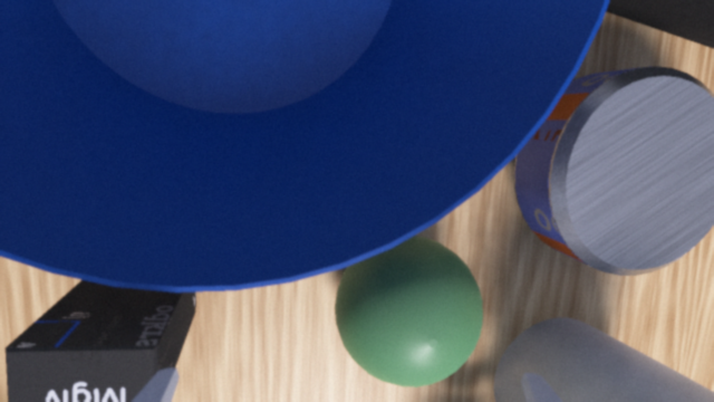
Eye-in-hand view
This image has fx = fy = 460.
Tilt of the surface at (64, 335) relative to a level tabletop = 90 degrees
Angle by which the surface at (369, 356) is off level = 49 degrees
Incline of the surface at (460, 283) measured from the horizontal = 49 degrees
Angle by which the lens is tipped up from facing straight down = 15 degrees
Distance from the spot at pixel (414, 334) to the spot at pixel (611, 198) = 0.097 m
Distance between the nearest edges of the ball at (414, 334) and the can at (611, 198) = 0.039 m
